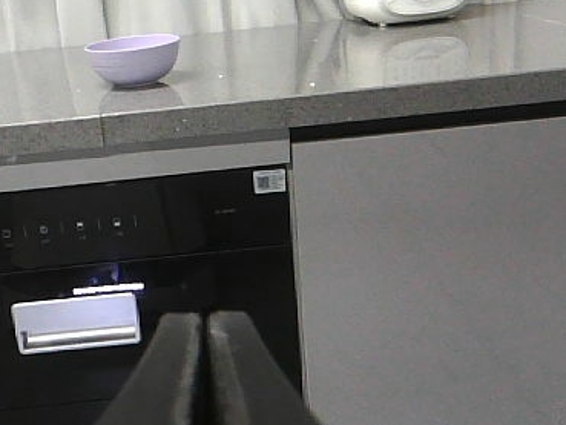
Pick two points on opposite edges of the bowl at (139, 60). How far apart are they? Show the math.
Actual size: about 11.2 cm
Edges: (92, 65), (175, 57)
Apparent size = sqrt((175 - 92)^2 + (65 - 57)^2) = 83 px
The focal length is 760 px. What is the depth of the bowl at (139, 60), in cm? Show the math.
Distance = focal length * actual size / apparent size = 760 * 11.2 / 83 = 102.6 cm
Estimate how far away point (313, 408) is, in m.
1.069
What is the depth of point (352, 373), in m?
1.052
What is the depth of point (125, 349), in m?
1.038
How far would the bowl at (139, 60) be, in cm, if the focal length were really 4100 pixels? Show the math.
Distance = focal length * actual size / apparent size = 4100 * 11.2 / 83 = 553.3 cm
